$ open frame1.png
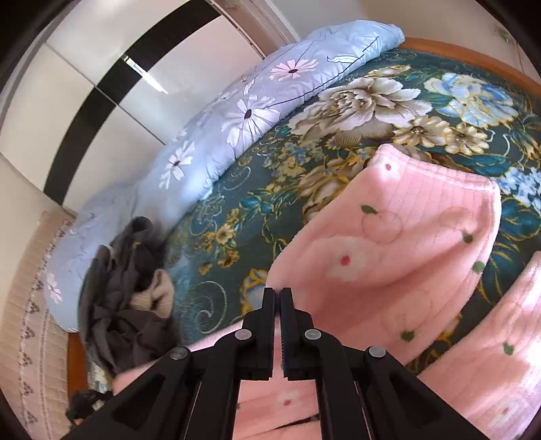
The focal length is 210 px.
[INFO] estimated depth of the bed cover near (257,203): 0.331 metres
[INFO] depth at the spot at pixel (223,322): 0.258 metres
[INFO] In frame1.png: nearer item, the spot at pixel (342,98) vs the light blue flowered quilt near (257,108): The spot at pixel (342,98)
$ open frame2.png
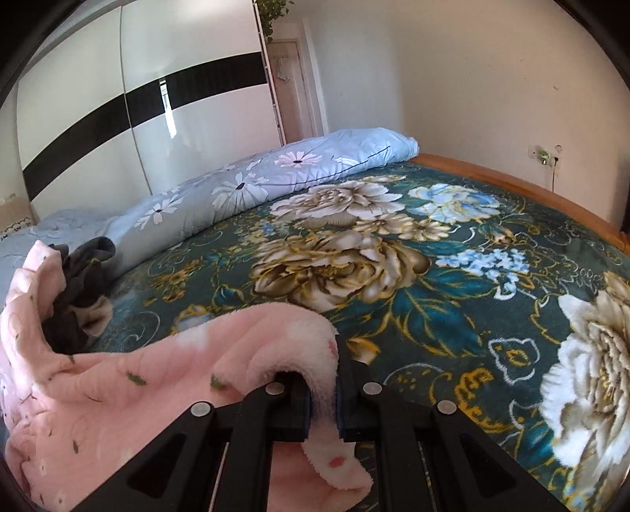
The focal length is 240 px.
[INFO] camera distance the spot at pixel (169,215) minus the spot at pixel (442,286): 0.267 metres
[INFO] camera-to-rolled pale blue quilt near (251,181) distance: 0.555 metres
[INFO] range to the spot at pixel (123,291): 0.368 metres
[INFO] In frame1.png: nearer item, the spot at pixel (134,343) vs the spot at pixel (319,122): The spot at pixel (134,343)
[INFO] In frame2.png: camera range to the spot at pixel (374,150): 0.634 metres
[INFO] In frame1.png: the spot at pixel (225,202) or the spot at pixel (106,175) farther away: The spot at pixel (106,175)
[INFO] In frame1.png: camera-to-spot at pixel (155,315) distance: 0.319 metres
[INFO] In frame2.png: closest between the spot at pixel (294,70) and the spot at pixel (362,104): The spot at pixel (362,104)
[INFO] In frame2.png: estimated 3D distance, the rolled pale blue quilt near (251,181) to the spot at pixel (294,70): 3.041 metres
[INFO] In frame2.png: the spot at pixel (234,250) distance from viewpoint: 0.390 metres
